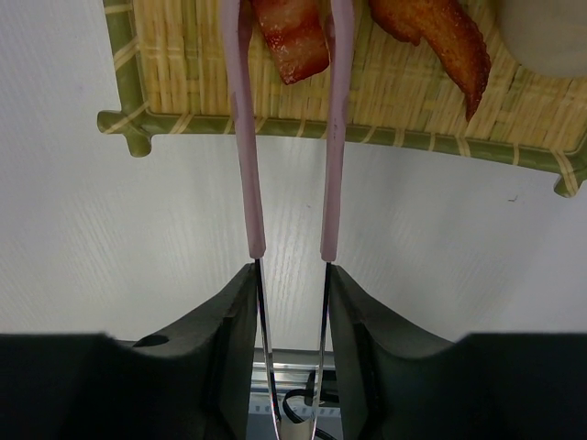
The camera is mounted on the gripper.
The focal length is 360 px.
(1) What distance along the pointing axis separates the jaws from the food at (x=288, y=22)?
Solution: approximately 0.05 meters
